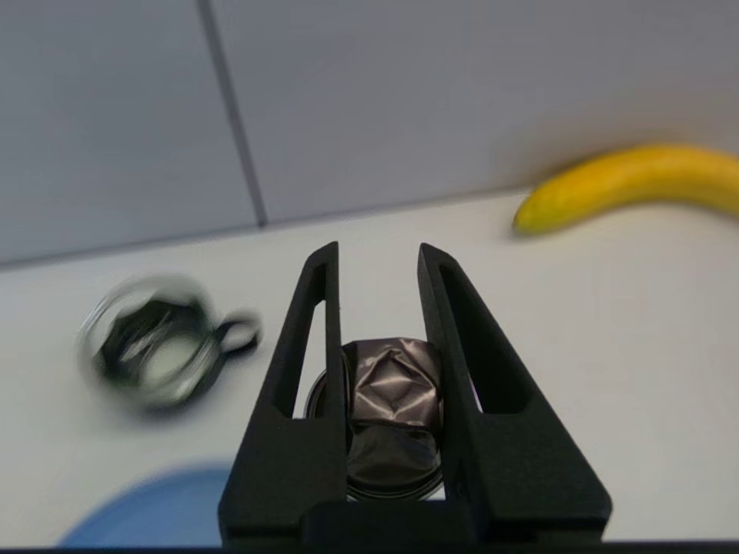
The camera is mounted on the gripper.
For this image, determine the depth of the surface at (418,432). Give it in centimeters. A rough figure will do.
Estimated at 9 centimeters.
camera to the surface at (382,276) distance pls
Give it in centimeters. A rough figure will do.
About 37 centimeters.
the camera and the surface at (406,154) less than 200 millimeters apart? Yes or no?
No
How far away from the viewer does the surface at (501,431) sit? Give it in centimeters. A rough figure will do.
The surface at (501,431) sits about 8 centimeters away.
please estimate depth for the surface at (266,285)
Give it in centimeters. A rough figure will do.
Estimated at 37 centimeters.
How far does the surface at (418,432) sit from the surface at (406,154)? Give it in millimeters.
~296 millimeters
